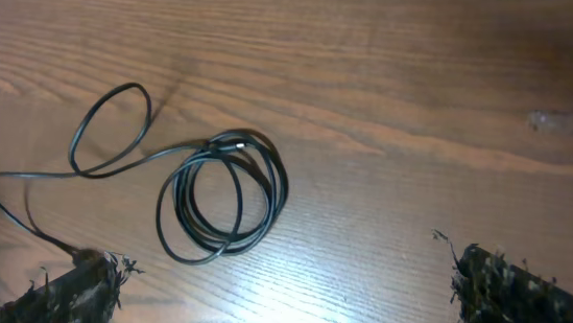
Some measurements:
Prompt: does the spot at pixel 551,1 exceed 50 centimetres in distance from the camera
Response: no

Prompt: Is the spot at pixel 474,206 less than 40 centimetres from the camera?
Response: yes

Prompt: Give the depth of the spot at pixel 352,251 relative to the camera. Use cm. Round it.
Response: Around 29 centimetres.

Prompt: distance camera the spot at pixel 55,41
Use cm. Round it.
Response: Roughly 40 centimetres from the viewpoint.

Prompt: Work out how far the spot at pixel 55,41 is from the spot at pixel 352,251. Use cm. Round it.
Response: 42 centimetres or so.

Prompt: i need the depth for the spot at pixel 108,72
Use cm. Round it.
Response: Approximately 38 centimetres.

